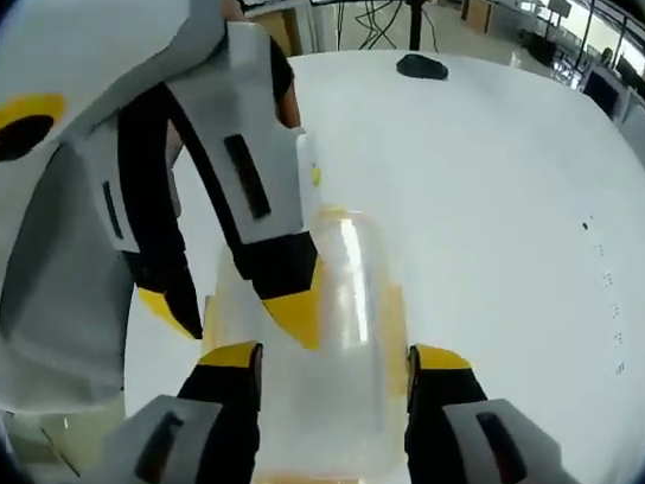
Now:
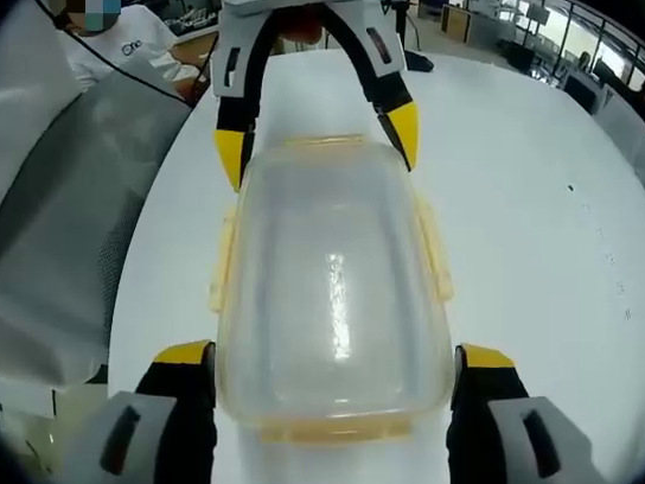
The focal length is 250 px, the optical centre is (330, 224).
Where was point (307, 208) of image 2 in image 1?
hidden
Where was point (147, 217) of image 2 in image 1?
hidden
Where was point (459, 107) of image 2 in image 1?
[471, 124]
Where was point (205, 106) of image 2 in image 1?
hidden
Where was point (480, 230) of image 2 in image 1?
[472, 285]
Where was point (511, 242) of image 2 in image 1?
[504, 297]
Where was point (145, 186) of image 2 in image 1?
hidden
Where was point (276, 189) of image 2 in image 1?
hidden
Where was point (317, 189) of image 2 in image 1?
hidden
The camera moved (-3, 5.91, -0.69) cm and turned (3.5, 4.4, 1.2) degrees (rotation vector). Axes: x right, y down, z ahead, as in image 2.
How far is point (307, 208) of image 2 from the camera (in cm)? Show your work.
In image 1: hidden, so can't triangulate
Estimated depth ≈ 17.3 cm
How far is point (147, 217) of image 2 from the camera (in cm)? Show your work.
In image 1: hidden, so can't triangulate
Estimated depth ≈ 23.8 cm
